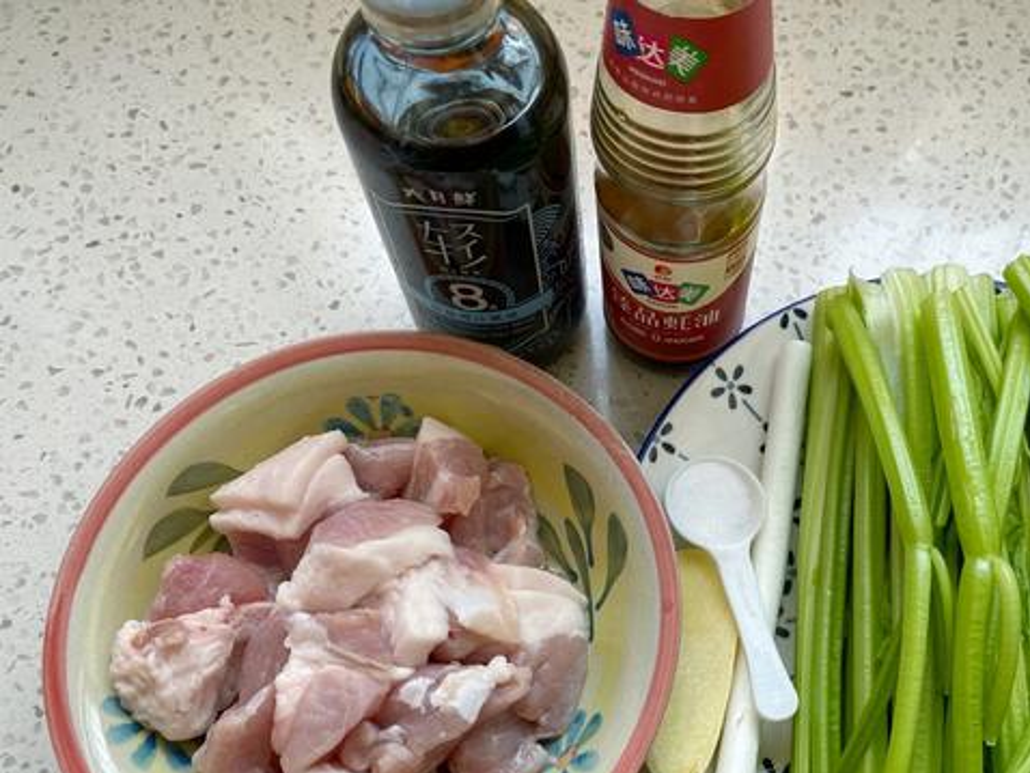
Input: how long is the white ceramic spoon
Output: 0.09m
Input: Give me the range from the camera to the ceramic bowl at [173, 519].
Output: 0.52m
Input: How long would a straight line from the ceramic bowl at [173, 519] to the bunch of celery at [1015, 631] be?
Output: 0.27m
